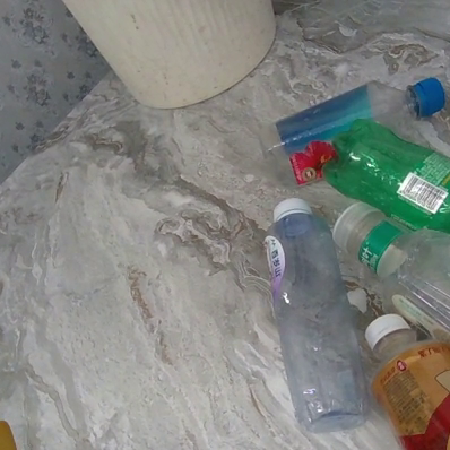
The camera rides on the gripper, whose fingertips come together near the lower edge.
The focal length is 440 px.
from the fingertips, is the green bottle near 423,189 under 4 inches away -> no
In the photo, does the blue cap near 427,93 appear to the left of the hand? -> no
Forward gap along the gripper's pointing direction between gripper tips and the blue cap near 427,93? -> 33.7 centimetres
